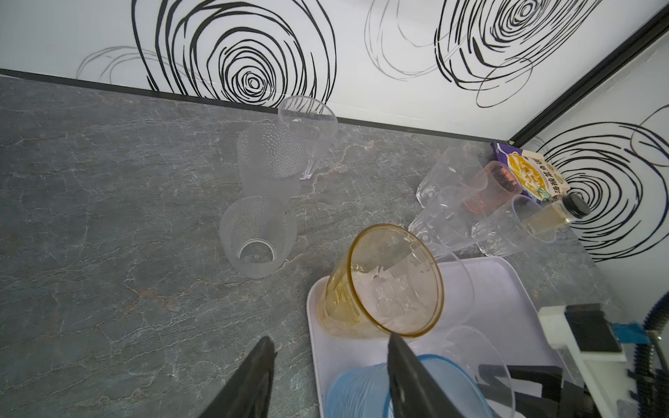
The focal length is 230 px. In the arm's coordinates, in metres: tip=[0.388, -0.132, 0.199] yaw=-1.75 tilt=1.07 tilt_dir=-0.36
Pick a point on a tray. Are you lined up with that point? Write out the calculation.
Tray: at (502, 317)
Spot straight below the gripper: (272, 365)
Offset right in the image ≈ 0.352 m
Offset up in the image ≈ 0.062 m
Image right, in the arm's axes = (cos(yaw), sin(yaw)) = (cos(-1.75), sin(-1.75)) = (-0.178, -0.984)
Image up, in the arm's axes = (-sin(yaw), cos(yaw)) = (0.984, -0.178)
Move = offset right * image right + offset up * image up = 0.352 * (-0.178, -0.984) + 0.062 * (0.984, -0.178) = (-0.002, -0.357) m
Goal = tip + move = (0.388, -0.132) + (-0.002, -0.357) = (0.386, -0.489) m
Distance to move = sqrt((-0.002)^2 + (-0.357)^2) = 0.357 m
Lined up (within 0.02 m)? 0.357 >= 0.02, so no
